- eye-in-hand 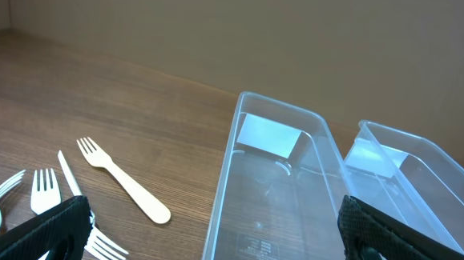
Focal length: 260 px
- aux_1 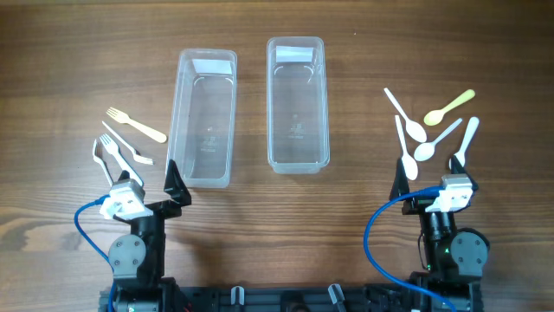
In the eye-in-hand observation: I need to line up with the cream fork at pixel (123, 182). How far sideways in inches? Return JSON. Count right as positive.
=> {"right_in": -4.3}
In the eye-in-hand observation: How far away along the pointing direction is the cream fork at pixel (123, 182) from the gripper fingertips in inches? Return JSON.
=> {"estimate_in": 6.8}
